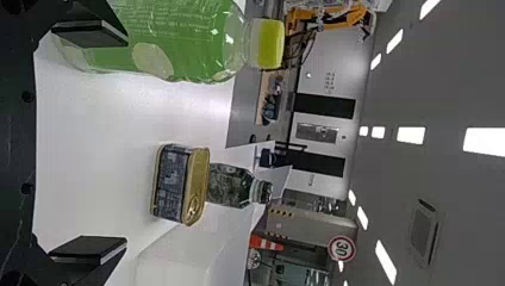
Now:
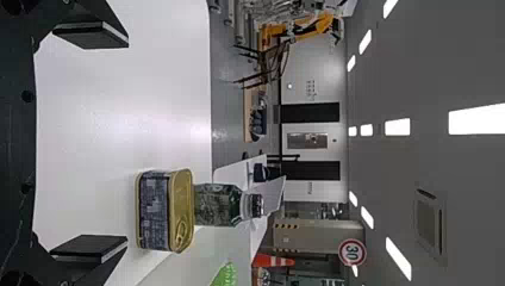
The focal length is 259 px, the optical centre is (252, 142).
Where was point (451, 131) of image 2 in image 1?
[466, 148]
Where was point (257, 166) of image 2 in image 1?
[265, 151]
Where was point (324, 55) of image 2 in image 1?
[349, 49]
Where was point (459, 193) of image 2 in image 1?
[459, 210]
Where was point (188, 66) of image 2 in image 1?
hidden
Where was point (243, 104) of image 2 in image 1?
[259, 86]
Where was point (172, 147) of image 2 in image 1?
[193, 123]
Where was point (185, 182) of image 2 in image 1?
[203, 161]
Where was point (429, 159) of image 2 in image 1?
[436, 171]
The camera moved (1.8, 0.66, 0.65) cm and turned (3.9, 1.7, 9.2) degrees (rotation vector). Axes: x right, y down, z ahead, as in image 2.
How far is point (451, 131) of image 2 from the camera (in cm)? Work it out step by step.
In image 1: (466, 148)
Lens distortion: small
Corrected for the turn = (466, 148) rotated by (-3.9, -1.7, -9.2) degrees = (453, 132)
Shift in x = 453 - 451 = 2 px, too small to triangulate
Depth ~ 300.7 cm
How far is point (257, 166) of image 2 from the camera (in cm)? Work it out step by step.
In image 1: (265, 151)
Lens distortion: small
Corrected for the turn = (265, 151) rotated by (-3.9, -1.7, -9.2) degrees = (260, 167)
Shift in x = 260 - 257 = 3 px, too small to triangulate
Depth ~ 160.3 cm
